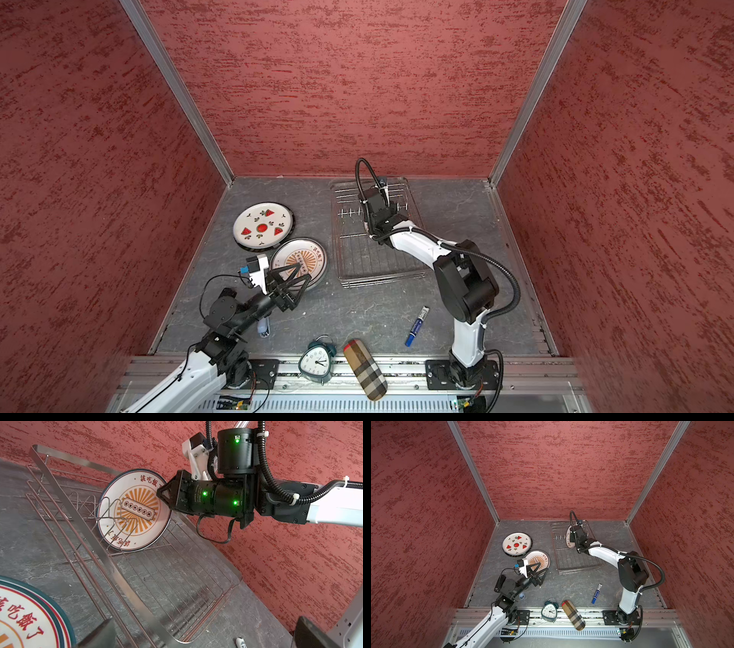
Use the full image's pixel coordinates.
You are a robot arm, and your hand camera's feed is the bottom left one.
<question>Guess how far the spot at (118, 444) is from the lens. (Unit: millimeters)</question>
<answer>The z-distance from the camera to the spot at (118, 444) is 597 millimeters.</answer>
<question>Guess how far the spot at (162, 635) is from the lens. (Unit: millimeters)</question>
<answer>The z-distance from the camera to the spot at (162, 635) is 205 millimeters.</answer>
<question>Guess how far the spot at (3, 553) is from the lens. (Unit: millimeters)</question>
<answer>The z-distance from the camera to the spot at (3, 553) is 300 millimeters.</answer>
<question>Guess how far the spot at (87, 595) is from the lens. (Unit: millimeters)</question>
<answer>The z-distance from the camera to the spot at (87, 595) is 320 millimeters.</answer>
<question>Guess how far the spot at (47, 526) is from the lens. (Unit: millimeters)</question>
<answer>The z-distance from the camera to the spot at (47, 526) is 349 millimeters.</answer>
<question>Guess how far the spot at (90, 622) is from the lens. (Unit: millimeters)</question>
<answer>The z-distance from the camera to the spot at (90, 622) is 290 millimeters.</answer>
